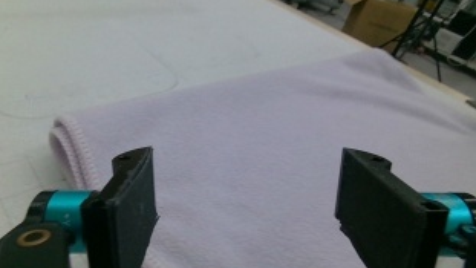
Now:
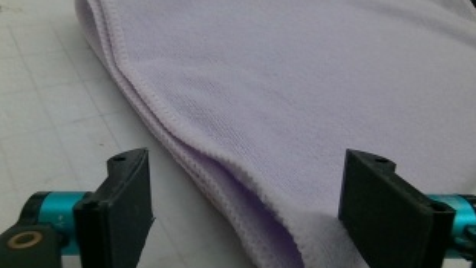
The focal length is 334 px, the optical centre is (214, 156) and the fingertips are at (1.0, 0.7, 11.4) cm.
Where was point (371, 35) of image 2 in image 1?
[328, 121]
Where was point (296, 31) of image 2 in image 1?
[259, 130]
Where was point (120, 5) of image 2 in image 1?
[92, 142]
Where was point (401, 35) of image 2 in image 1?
[355, 115]
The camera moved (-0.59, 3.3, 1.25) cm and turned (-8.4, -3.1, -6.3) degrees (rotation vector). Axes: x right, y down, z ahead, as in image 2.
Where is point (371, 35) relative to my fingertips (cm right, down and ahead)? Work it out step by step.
In image 1: (328, 121)
Lens distortion: small
With the camera's turn undone = (328, 121) rotated by (8.4, 3.1, 6.3) degrees = (358, 84)
Parallax in y = 84 - 35 = 49 px
Pixels from centre = 84 - 156 = -72 px
Depth = (focal length * move down - pixels from centre * move ahead) / parallax = (334 * 3.3 - (-72) * 1.25) / 49 = (1102.2 - (-90)) / 49 = 1192.2 / 49 = 24.3 cm
Right of the camera = (x - centre x) * depth / focal length = (371 - 214) * 24.3 / 334 = 11.4 cm
Down from the camera = (y - centre y) * depth / focal length = (35 - 156) * 24.3 / 334 = -8.8 cm
Offset = (right, down, depth) - fingertips = (11.4, -8.8, 24.3) - (1.0, 0.7, 11.4) = (10.4, -9.5, 12.9) cm
Is that point where the fingertips would close? no
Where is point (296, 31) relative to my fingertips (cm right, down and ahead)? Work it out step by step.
In image 1: (259, 130)
Lens distortion: small
With the camera's turn undone = (259, 130) rotated by (8.4, 3.1, 6.3) degrees = (284, 86)
Parallax in y = 86 - 31 = 55 px
Pixels from centre = 86 - 156 = -70 px
Depth = (focal length * move down - pixels from centre * move ahead) / parallax = (334 * 3.3 - (-70) * 1.25) / 55 = (1102.2 - (-87.5)) / 55 = 1189.7 / 55 = 21.6 cm
Right of the camera = (x - centre x) * depth / focal length = (296 - 214) * 21.6 / 334 = 5.3 cm
Down from the camera = (y - centre y) * depth / focal length = (31 - 156) * 21.6 / 334 = -8.1 cm
Offset = (right, down, depth) - fingertips = (5.3, -8.1, 21.6) - (1.0, 0.7, 11.4) = (4.3, -8.8, 10.2) cm
Is that point where the fingertips would close? no
